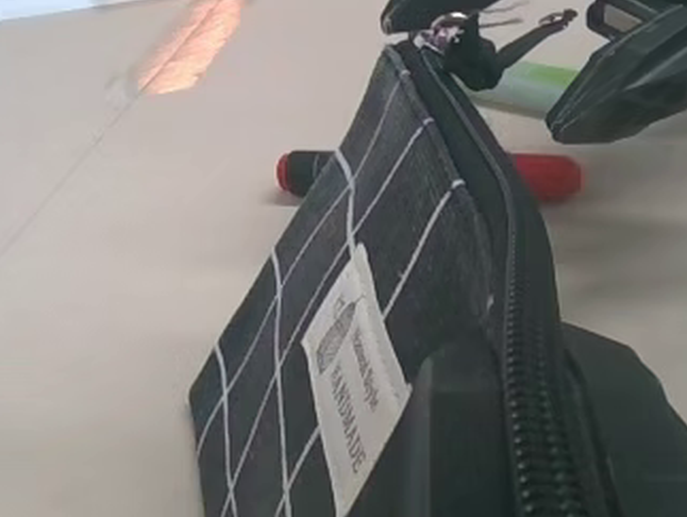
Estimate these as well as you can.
Prompt: Say the depth of the surface at (x=430, y=122).
Response: 6.2 inches

Prompt: how far is the surface at (x=430, y=122) from the surface at (x=594, y=339) in real life
Response: 3.3 inches

Prompt: What's the depth of the surface at (x=273, y=318) in this frame?
Response: 8.2 inches

